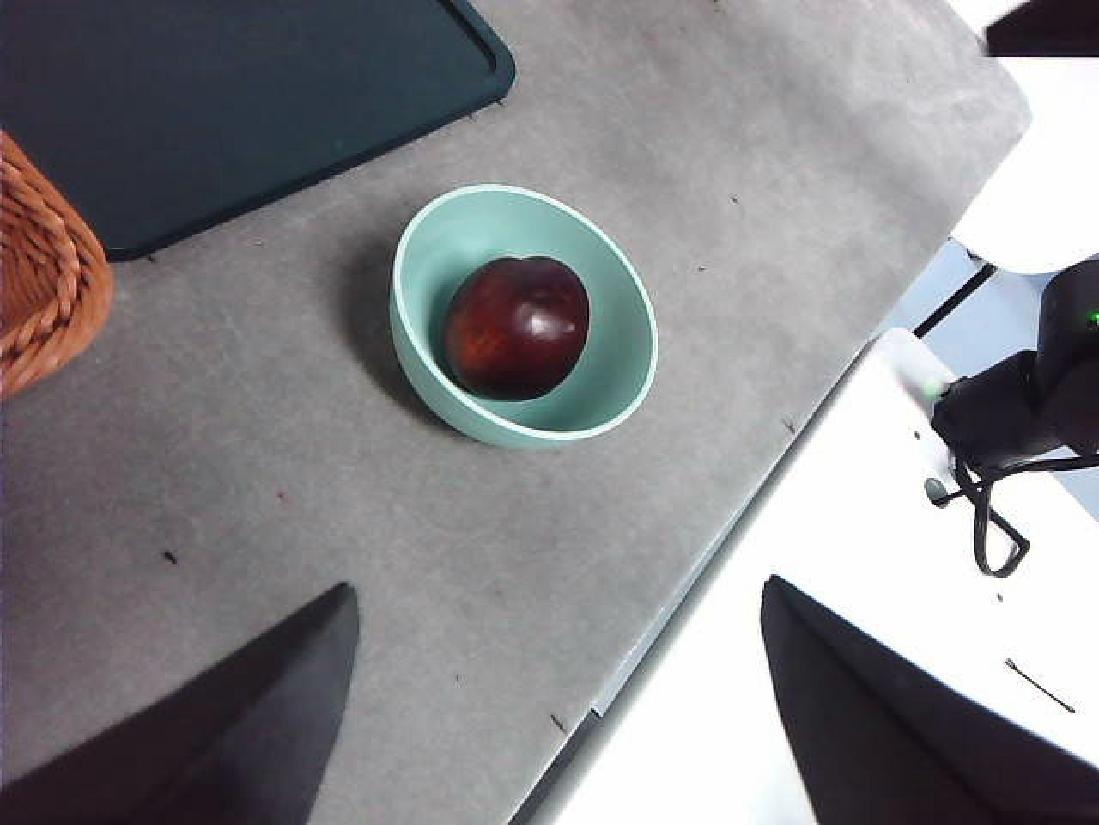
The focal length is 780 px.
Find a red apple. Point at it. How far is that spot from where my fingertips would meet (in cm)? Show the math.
Where the fingertips would meet: pixel (568, 601), depth ≈ 12.3 cm
Red apple: pixel (517, 317), depth ≈ 31.8 cm
Forward = object depth - fingertip depth = 31.8 - 12.3 = 19.5 cm
Right of the fingertips ≈ -1.9 cm
Down from the fingertips ≈ -6.9 cm
Straight-line distance = sqrt(forward^2 + right^2 + down^2) = sqrt(19.5^2 + (-1.9)^2 + (-6.9)^2) = 20.8 cm
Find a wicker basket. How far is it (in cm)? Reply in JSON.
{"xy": [55, 274], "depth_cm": 23.7}
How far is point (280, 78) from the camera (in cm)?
37.6
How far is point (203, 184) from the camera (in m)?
0.334
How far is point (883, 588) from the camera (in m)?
0.427
